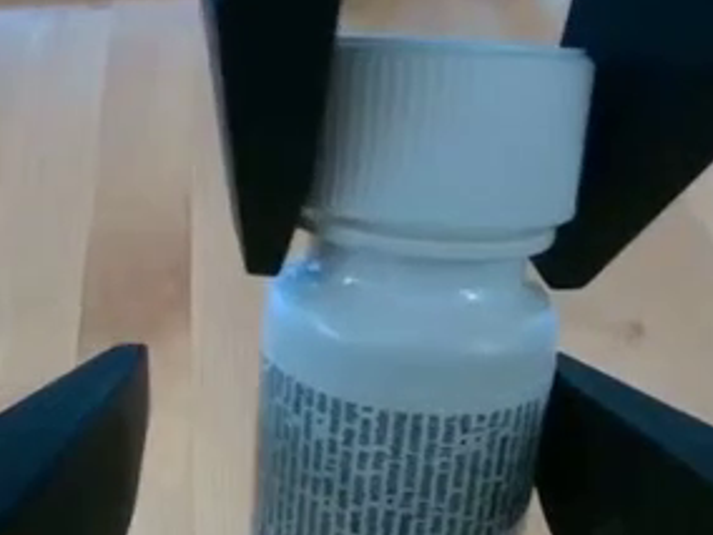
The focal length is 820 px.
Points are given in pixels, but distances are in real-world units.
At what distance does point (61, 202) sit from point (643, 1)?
33.7 centimetres

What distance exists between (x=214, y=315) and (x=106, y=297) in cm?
5.0

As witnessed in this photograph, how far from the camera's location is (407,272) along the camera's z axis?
0.095m

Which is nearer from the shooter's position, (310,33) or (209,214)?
(310,33)

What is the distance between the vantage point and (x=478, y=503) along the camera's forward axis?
0.104 meters

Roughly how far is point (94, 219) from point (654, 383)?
0.862 feet

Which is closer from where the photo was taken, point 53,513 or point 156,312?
point 53,513

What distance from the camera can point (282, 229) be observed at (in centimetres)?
9.6

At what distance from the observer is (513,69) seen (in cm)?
8.8

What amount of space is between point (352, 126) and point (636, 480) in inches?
1.81

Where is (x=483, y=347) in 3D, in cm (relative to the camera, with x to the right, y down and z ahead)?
(1.4, 0.9, 9.6)

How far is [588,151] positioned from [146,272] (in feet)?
0.952

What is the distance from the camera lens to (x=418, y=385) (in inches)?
3.77

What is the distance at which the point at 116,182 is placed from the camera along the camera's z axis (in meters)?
0.402

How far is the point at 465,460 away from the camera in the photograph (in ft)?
0.330

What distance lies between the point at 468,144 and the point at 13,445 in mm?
55

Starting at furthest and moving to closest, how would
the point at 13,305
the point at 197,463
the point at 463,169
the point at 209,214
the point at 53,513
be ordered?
the point at 209,214
the point at 13,305
the point at 197,463
the point at 463,169
the point at 53,513

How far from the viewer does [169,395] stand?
330mm

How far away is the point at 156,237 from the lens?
38.2cm

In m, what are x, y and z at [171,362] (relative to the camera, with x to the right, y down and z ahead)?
(-0.079, 0.040, 0.340)

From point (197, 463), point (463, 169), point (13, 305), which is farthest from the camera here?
point (13, 305)

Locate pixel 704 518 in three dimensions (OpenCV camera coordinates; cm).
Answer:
(3.0, 2.2, 7.4)

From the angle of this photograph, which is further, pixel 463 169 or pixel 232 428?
pixel 232 428
